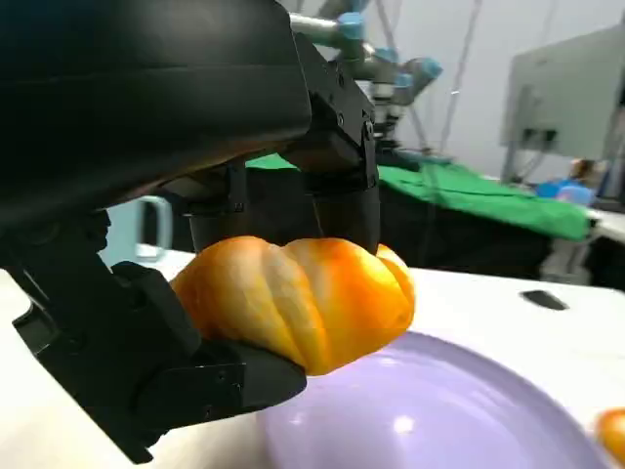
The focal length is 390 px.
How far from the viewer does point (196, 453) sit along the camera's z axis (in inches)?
8.17

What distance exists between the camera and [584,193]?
43.72 inches

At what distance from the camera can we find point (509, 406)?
0.270m

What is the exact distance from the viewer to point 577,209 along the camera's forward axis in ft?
2.767

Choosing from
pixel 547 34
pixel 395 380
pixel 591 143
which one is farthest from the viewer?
pixel 547 34

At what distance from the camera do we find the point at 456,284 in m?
0.549

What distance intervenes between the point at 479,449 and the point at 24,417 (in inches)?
10.59

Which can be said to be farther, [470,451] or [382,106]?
[382,106]

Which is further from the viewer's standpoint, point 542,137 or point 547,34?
point 547,34

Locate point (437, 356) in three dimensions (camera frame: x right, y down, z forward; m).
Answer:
(0.097, 0.098, 0.311)

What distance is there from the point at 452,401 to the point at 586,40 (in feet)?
4.098

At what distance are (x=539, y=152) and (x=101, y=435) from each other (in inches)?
58.26

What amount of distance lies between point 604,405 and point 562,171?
2021 millimetres

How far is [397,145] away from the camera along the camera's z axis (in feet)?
4.371

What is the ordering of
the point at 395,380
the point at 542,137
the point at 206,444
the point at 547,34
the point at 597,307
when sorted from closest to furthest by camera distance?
the point at 206,444 < the point at 395,380 < the point at 597,307 < the point at 542,137 < the point at 547,34

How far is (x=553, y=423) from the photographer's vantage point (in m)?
0.248

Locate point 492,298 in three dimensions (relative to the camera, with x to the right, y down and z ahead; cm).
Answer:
(23.7, 8.5, 51.8)

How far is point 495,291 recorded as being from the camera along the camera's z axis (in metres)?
0.546

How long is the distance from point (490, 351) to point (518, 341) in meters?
0.051

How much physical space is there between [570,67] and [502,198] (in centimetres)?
62.6

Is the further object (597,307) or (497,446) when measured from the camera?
(597,307)

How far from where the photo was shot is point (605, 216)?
1142 mm

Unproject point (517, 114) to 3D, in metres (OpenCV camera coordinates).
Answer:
(0.697, -0.426, 1.334)
